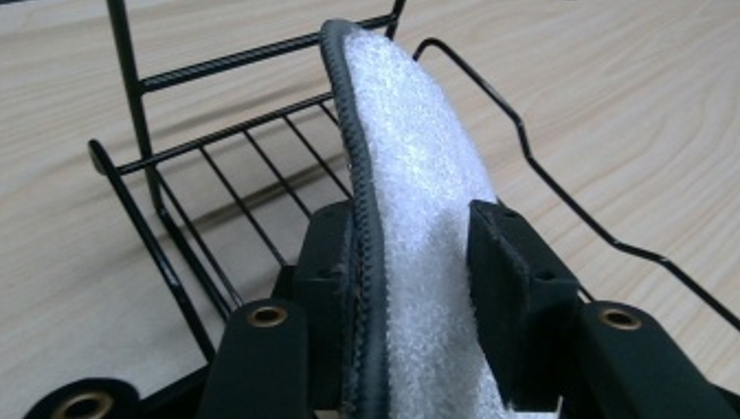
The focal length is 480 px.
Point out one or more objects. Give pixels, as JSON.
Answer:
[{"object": "black wire rack", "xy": [238, 154]}]

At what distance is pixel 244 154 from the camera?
0.214 meters

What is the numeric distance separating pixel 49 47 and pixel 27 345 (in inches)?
5.55

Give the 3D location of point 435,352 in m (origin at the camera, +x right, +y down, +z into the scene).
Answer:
(0.013, 0.028, 0.092)

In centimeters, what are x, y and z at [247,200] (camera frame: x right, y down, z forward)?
(-5.2, -0.4, 20.1)

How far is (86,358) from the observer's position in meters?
0.154

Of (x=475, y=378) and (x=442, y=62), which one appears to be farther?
(x=442, y=62)

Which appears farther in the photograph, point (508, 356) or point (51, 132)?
point (51, 132)

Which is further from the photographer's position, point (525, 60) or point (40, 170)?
point (525, 60)

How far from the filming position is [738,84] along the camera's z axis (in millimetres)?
364

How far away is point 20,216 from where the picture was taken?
0.174m

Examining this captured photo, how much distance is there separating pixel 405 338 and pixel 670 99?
0.326 metres

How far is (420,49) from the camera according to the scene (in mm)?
266

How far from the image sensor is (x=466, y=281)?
0.360ft

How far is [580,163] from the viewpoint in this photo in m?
0.266

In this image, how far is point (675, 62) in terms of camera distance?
35.7cm

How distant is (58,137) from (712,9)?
51.8 cm

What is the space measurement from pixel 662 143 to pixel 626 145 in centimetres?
3.1
